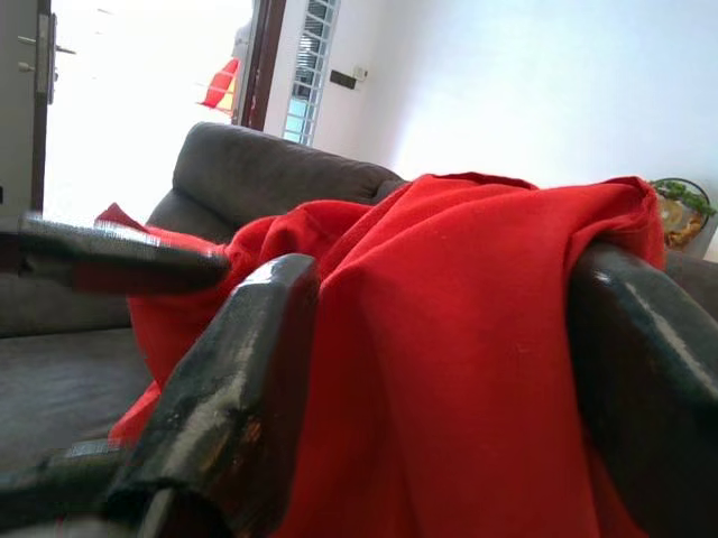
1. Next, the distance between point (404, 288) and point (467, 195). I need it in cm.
3
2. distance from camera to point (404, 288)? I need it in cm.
9
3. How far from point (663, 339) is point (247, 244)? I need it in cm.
14
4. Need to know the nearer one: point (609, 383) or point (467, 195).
point (609, 383)
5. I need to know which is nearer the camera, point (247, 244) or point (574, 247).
point (574, 247)
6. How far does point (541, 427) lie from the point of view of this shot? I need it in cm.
7
